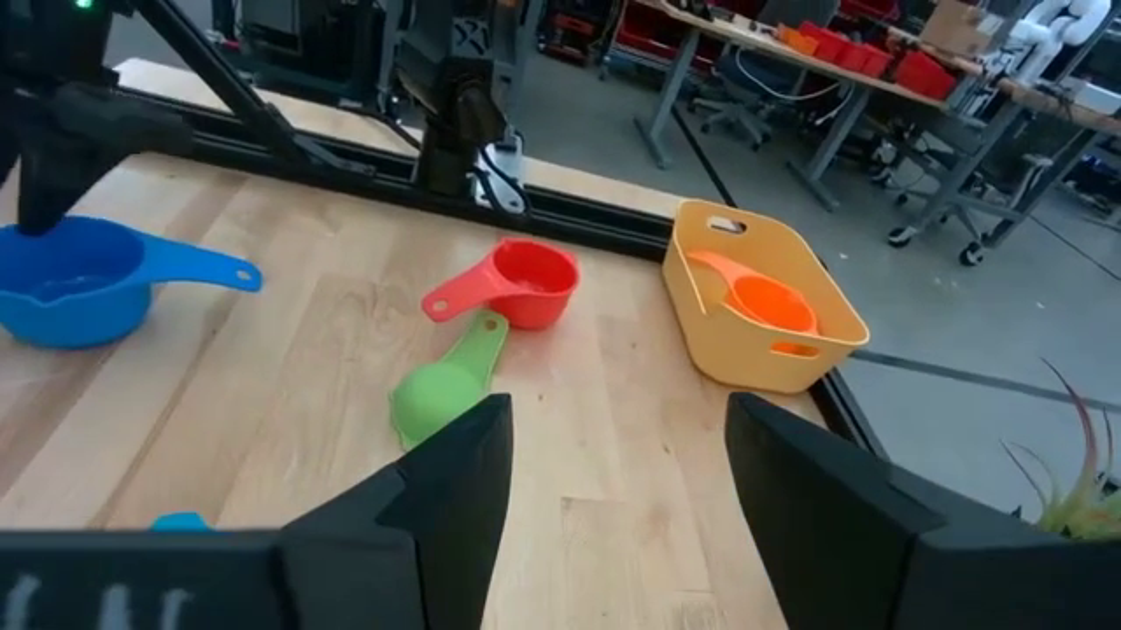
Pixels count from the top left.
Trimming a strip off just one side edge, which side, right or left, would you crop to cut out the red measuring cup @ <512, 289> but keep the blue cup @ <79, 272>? Right.
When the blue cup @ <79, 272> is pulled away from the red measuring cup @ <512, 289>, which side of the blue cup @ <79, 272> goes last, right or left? Right.
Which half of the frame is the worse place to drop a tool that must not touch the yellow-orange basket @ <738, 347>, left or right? Right.
